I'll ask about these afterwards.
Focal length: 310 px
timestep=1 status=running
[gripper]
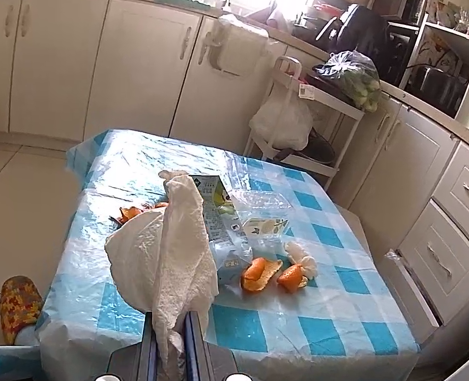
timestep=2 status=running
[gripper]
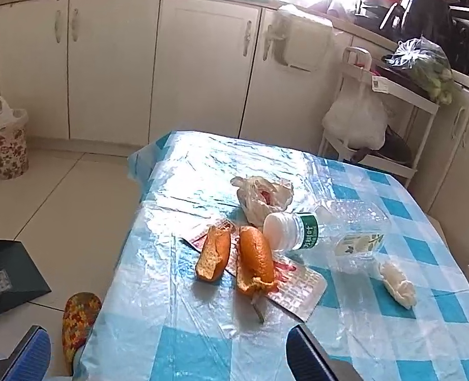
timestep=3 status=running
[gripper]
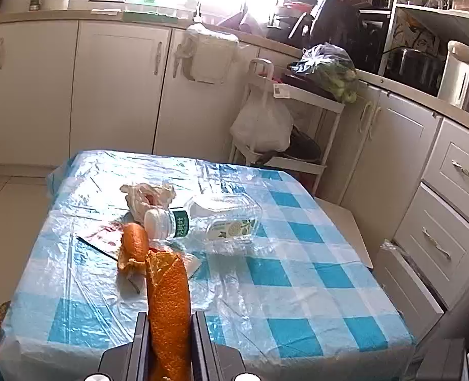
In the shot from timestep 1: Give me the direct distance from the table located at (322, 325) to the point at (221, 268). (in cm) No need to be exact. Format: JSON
{"answer_cm": 15}

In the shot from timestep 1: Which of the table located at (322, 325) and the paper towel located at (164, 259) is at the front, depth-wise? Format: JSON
{"answer": "paper towel"}

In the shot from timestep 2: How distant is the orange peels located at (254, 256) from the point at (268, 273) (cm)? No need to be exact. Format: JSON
{"answer_cm": 2}

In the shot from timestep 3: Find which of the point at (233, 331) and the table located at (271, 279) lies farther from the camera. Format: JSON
{"answer": "table located at (271, 279)"}

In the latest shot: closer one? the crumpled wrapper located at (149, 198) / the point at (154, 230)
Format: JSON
{"answer": "point at (154, 230)"}

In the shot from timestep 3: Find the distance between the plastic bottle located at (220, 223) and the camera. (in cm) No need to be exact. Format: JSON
{"answer_cm": 41}

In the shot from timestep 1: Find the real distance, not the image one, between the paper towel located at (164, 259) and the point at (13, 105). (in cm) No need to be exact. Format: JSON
{"answer_cm": 138}

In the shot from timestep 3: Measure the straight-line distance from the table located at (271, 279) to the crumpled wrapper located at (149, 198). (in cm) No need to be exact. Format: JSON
{"answer_cm": 21}

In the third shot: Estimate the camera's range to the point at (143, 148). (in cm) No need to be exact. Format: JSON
{"answer_cm": 132}

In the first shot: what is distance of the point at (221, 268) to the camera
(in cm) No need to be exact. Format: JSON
{"answer_cm": 30}

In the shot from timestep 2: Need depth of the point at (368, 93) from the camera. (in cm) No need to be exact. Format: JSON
{"answer_cm": 95}

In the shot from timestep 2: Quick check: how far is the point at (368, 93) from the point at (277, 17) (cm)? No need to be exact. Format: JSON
{"answer_cm": 41}

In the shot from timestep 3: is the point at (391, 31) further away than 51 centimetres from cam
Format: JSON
{"answer": true}

